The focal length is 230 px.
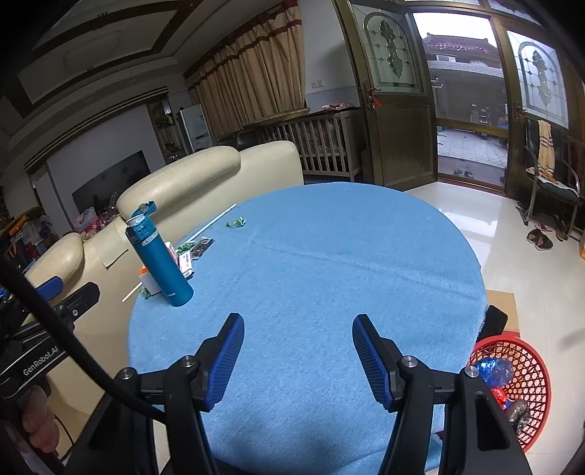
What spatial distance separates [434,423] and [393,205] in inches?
22.40

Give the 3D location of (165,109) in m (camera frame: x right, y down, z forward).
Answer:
(-2.612, -2.968, 3.198)

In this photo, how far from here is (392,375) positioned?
69 mm

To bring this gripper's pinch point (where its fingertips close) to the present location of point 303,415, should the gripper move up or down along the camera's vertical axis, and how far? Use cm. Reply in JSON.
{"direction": "down", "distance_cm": 16.5}

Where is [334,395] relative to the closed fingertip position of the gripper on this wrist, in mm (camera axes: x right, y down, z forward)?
(50, 144, 121)

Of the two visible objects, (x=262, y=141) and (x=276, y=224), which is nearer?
(x=276, y=224)

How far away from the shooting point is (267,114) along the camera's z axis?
9.526 feet

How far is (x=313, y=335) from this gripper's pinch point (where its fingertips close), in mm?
225

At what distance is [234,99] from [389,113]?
2.751 metres

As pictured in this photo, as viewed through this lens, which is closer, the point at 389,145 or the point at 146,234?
the point at 146,234

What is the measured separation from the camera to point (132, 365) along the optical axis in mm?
333

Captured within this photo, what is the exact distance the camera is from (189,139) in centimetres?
362.0

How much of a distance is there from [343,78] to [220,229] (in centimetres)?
255.5

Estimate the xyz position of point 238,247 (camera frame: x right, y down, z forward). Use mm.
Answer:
(-155, -28, 601)

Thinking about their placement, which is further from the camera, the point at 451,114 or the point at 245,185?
the point at 451,114

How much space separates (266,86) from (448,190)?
2.800 meters

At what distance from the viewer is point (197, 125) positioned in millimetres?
3601

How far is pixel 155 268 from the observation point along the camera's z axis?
39.8 cm

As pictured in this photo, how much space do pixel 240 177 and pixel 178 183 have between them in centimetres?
28.2

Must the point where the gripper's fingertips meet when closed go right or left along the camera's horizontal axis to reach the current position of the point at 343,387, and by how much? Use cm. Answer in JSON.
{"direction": "right", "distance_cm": 6.2}

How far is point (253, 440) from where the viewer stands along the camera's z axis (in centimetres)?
21.4

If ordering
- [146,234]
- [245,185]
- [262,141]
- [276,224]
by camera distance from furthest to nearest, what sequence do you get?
[262,141], [245,185], [276,224], [146,234]

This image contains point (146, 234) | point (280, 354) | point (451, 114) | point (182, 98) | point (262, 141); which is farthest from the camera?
point (182, 98)

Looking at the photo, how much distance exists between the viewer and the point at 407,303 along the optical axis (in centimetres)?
33.6

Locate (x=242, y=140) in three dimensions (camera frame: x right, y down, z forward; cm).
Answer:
(-87.3, -191.1, 325.3)

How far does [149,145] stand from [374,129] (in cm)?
398.6

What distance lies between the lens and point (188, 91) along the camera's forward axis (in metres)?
3.368
